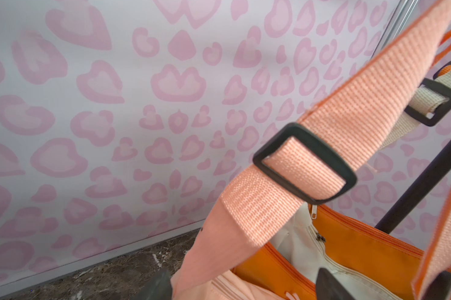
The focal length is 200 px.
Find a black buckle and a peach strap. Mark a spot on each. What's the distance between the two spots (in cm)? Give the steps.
Black buckle: pixel (294, 130), depth: about 8.8 cm
Peach strap: pixel (353, 119), depth: about 8.5 cm
Gap in the image plane: about 2.4 cm
Depth gap = 8.8 - 8.5 = 0.3 cm
Total distance = sqrt(gap in the image plane^2 + depth gap^2) = sqrt(2.4^2 + 0.3^2) = 2.4 cm
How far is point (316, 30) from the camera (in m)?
0.475
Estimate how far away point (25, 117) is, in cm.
28.6
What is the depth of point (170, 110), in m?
0.396
